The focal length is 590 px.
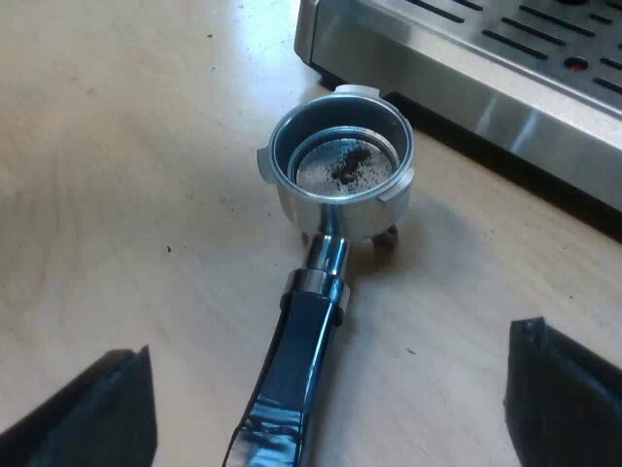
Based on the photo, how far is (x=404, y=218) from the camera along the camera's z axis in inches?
11.71

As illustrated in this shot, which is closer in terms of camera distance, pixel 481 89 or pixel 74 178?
pixel 481 89

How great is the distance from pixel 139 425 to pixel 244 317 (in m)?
0.167

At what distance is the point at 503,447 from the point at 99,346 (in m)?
0.172

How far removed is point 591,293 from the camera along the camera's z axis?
0.860 ft

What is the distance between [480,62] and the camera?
28.4cm

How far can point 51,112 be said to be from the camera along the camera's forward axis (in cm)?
37.4

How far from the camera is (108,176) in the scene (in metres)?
0.332

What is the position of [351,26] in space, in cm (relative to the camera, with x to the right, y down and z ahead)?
(1.7, -11.8, 32.3)

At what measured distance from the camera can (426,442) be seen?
225 millimetres

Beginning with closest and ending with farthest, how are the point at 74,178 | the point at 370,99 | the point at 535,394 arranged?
the point at 535,394
the point at 370,99
the point at 74,178

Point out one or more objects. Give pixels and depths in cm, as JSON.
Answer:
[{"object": "dark handle", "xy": [297, 369], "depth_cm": 21.4}, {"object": "metal holder", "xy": [339, 170], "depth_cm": 25.8}]

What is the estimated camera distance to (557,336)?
0.096 metres

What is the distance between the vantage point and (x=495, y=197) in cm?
30.2

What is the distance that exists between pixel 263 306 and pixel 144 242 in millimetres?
75

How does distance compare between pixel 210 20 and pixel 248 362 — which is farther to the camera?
pixel 210 20

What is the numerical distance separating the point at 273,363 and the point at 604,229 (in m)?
0.174

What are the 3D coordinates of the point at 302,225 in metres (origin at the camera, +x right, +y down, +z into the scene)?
(-0.007, -0.008, 0.247)
